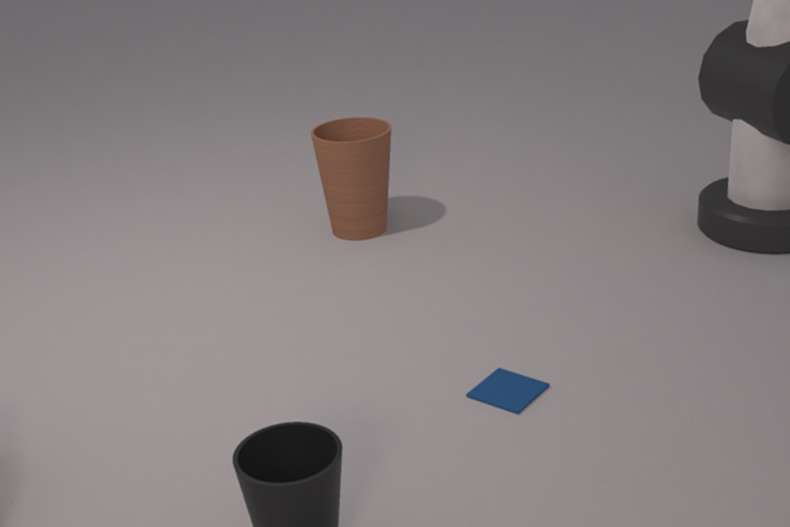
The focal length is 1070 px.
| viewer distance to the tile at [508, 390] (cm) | 82 |
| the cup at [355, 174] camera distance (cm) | 106 |
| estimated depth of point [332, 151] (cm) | 105 |
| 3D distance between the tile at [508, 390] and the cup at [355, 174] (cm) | 33 |
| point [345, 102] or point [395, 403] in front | point [395, 403] |
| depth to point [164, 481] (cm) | 75 |
